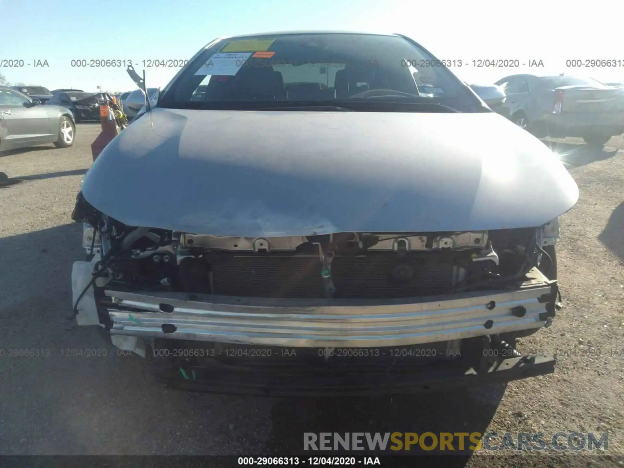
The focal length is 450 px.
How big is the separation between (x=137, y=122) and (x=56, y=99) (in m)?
18.2

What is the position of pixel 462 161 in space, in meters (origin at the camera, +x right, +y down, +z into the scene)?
(0.63, -0.31, 1.87)

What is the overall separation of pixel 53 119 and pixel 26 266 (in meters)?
7.66

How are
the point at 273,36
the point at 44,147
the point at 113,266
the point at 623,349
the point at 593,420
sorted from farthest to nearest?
the point at 44,147, the point at 273,36, the point at 623,349, the point at 593,420, the point at 113,266

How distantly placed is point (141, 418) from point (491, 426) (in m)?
1.73

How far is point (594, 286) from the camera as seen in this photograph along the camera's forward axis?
11.3ft

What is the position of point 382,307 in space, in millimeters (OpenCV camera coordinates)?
(259, 272, 1639)

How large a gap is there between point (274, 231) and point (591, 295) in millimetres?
2831

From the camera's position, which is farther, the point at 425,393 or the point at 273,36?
the point at 273,36

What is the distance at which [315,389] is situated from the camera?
1781 millimetres

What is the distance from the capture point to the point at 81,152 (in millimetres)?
9805

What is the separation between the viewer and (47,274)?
11.9 feet

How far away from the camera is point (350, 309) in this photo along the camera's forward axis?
163 centimetres

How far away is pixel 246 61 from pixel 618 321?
3.02 metres

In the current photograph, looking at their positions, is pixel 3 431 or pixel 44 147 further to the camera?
pixel 44 147

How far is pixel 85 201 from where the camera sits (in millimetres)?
1971

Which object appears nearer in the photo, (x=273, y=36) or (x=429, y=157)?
(x=429, y=157)

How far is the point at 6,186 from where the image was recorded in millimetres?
6570

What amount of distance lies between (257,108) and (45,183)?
18.3 ft

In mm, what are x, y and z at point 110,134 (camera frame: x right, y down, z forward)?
(-2474, -1216, 5453)

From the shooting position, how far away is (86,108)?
694 inches

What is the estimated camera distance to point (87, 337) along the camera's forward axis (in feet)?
9.32

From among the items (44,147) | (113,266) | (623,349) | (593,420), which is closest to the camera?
(113,266)
